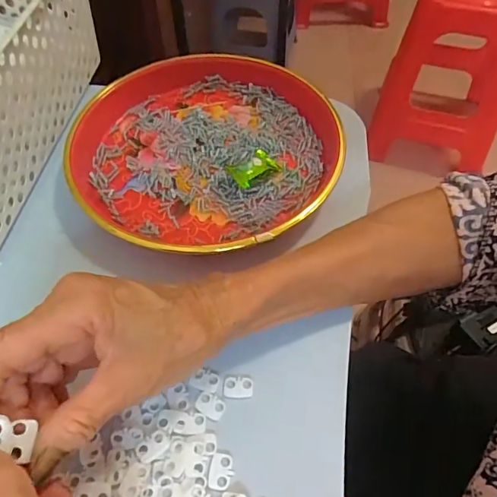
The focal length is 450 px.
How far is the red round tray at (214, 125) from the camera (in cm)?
37.2
